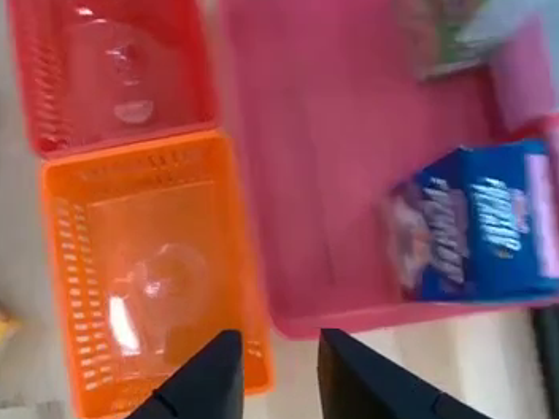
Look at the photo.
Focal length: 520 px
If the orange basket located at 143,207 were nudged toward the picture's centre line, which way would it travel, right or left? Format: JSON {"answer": "right"}
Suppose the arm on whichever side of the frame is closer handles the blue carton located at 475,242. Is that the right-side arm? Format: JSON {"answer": "yes"}
